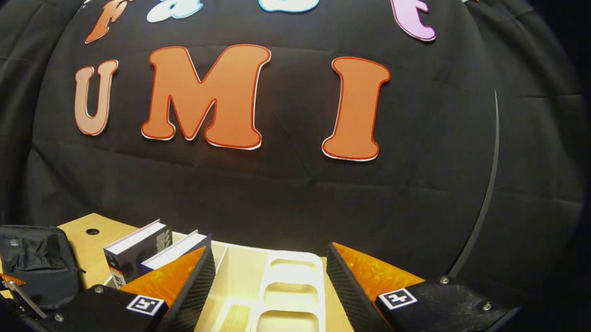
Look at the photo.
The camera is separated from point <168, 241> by 336mm.
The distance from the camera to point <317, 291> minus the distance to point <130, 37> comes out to -164mm.
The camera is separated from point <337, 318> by 355mm.
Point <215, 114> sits 511mm from the camera.
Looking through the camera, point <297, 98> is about 510mm away.
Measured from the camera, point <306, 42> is 475mm away.
